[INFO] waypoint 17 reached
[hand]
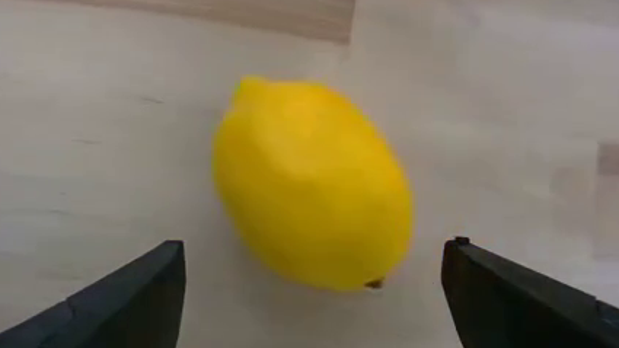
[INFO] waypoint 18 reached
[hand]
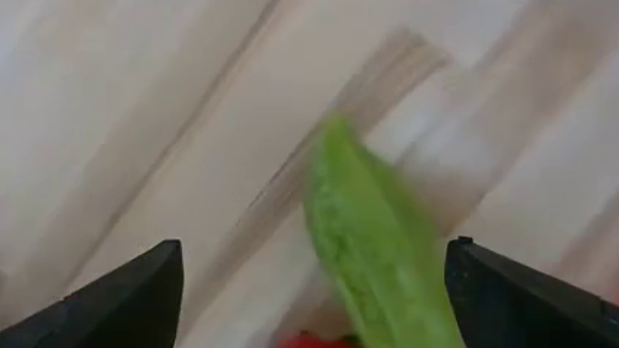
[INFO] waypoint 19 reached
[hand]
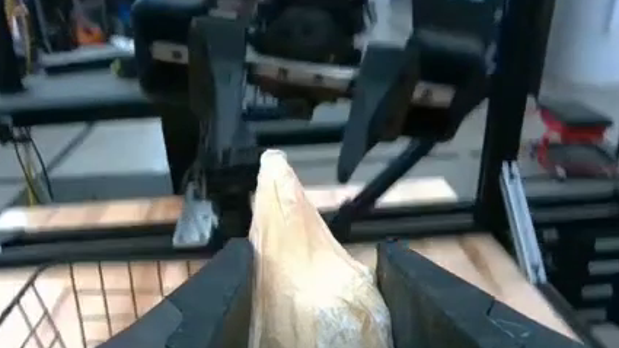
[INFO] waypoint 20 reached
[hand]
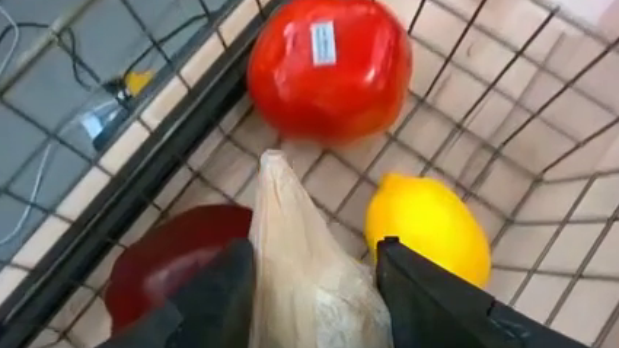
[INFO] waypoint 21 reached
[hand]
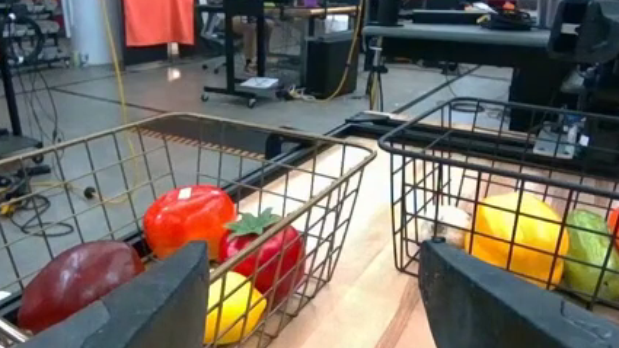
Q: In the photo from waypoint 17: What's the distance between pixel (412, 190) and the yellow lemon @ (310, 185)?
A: 6.0 cm.
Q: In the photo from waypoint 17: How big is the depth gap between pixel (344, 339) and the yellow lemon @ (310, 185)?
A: 4.0 cm.
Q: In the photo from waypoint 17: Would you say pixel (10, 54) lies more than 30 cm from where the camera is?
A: No.
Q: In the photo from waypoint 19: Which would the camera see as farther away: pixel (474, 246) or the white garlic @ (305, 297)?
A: Pixel (474, 246).
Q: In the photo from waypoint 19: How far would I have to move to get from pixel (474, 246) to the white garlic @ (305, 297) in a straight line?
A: 61.2 cm.
